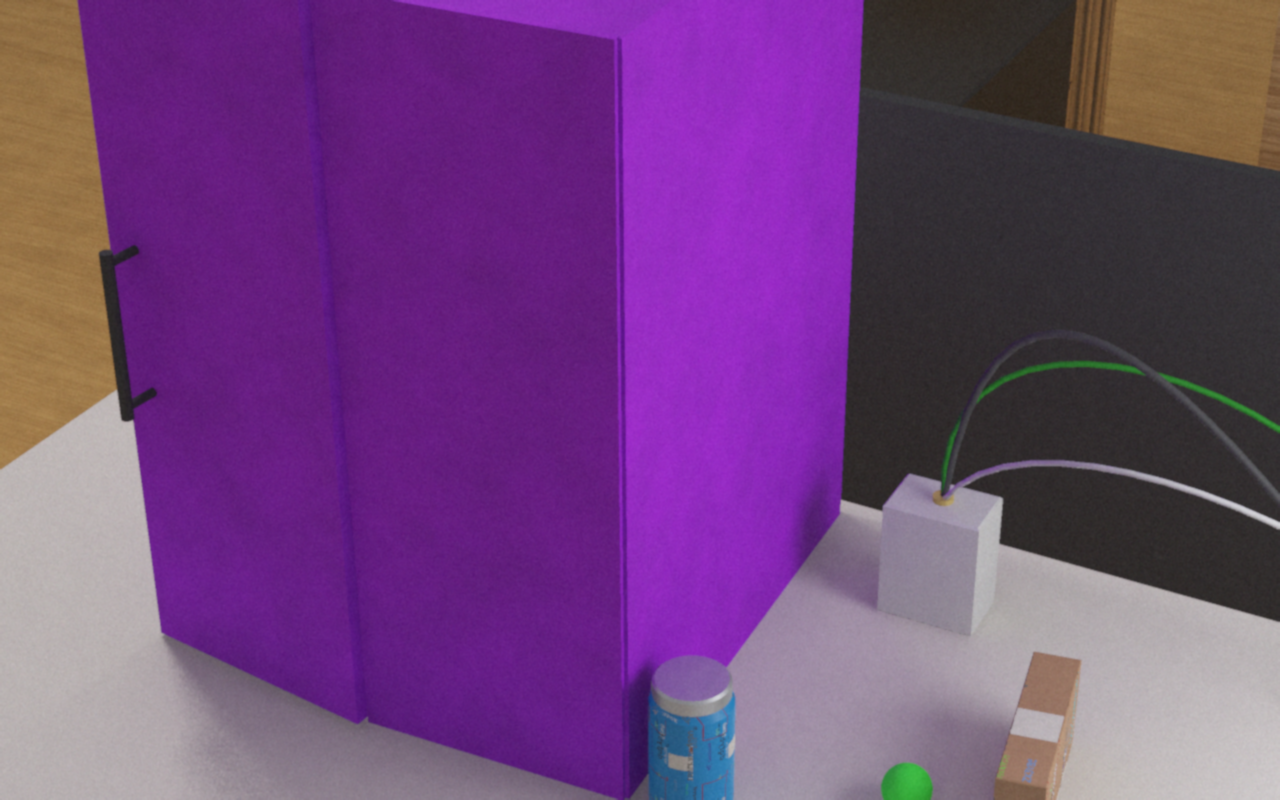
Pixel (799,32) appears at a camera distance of 6 ft.
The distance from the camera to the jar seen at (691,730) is 6 ft.
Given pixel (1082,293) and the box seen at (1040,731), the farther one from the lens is pixel (1082,293).
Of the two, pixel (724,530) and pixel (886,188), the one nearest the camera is pixel (724,530).
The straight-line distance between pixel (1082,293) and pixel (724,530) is 2 ft.
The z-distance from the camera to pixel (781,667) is 7 ft.
